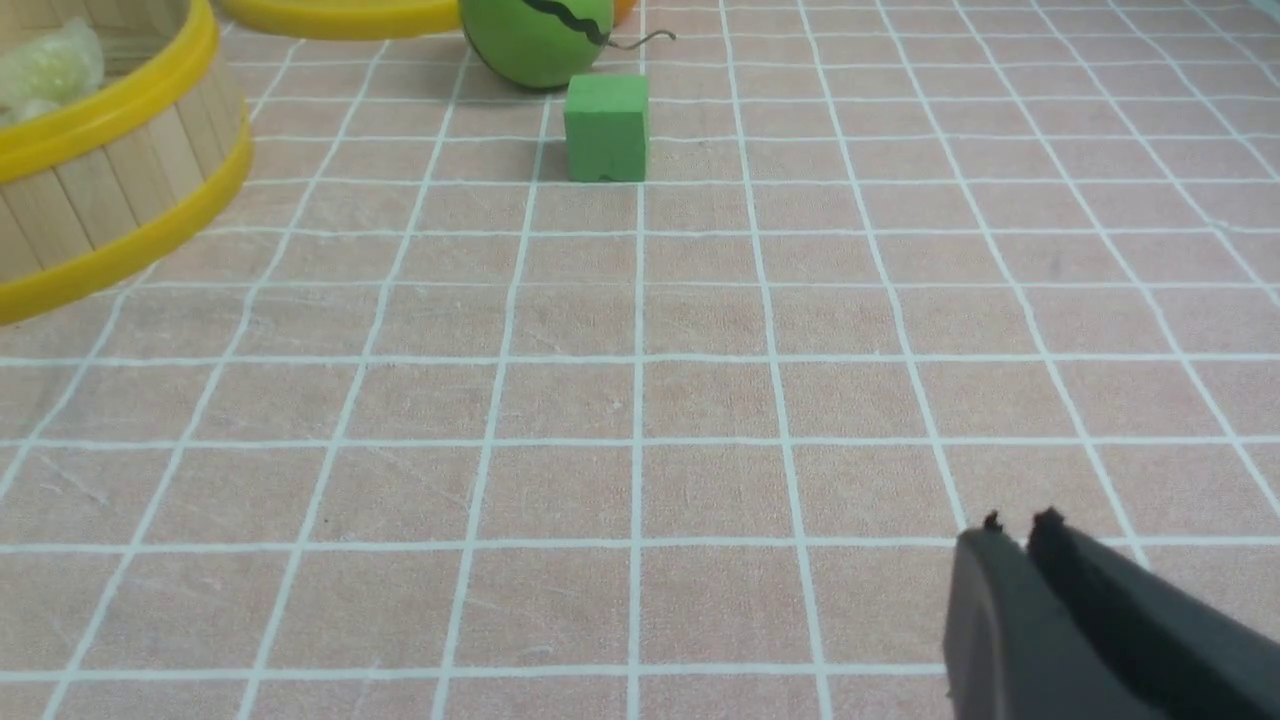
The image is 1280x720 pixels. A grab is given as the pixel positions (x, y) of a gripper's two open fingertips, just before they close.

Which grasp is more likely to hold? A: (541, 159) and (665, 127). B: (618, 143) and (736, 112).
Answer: A

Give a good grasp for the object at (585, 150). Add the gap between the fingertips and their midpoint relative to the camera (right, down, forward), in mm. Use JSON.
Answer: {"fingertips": [[548, 146], [669, 146]], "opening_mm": 55, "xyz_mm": [-23, -104, 409]}

